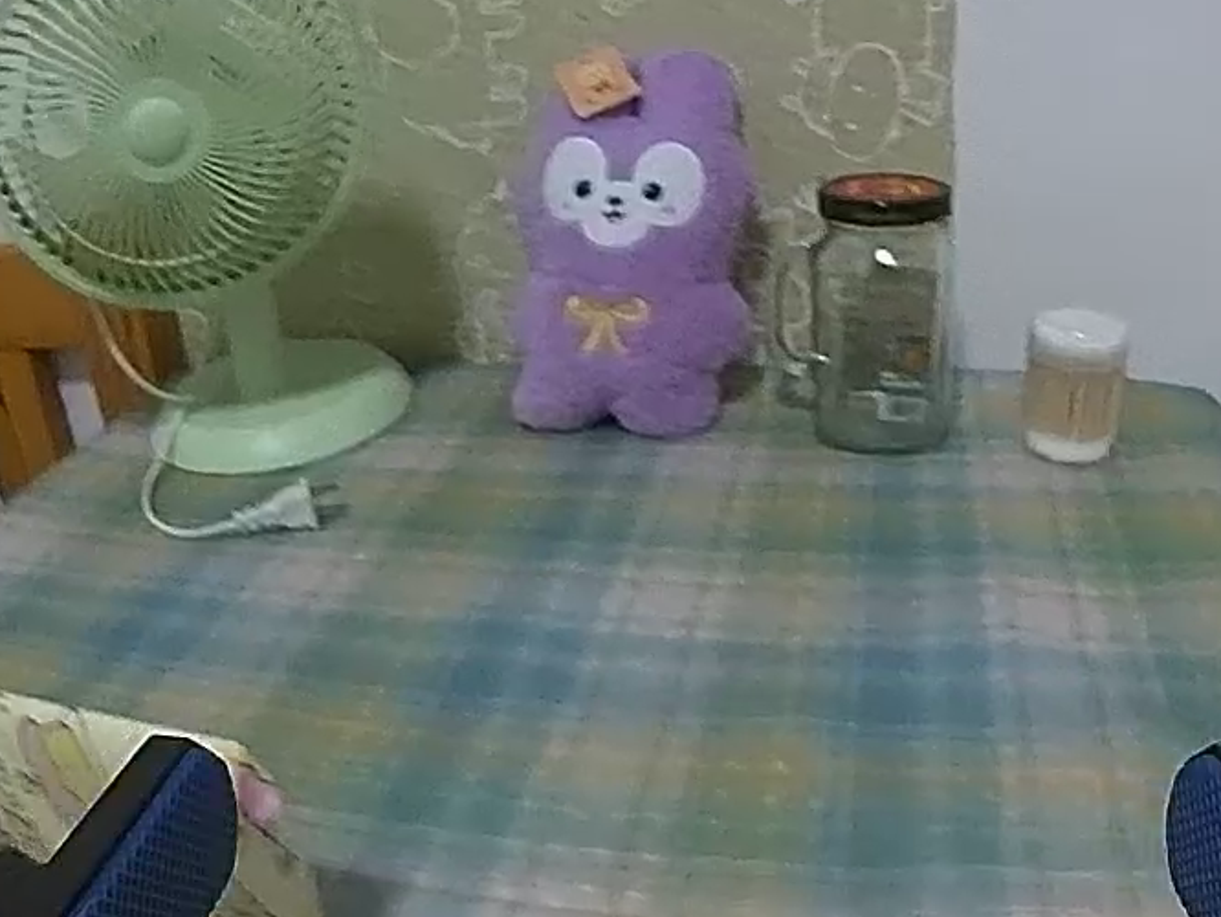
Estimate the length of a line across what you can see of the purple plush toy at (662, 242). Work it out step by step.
Real size ≈ 11.9 cm
Opposite edges: (526, 241), (736, 244)
Size in the image = sqrt((736 - 526)^2 + (244 - 241)^2) = 210 px
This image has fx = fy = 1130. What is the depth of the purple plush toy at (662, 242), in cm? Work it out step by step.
Depth = focal length * real size / size in the image = 1130 * 11.9 / 210 = 64.0 cm
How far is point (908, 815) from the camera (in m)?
0.361
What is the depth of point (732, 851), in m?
0.350
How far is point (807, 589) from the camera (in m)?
0.493
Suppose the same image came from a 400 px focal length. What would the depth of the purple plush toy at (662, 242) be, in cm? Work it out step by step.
Depth = focal length * real size / size in the image = 400 * 11.9 / 210 = 22.7 cm
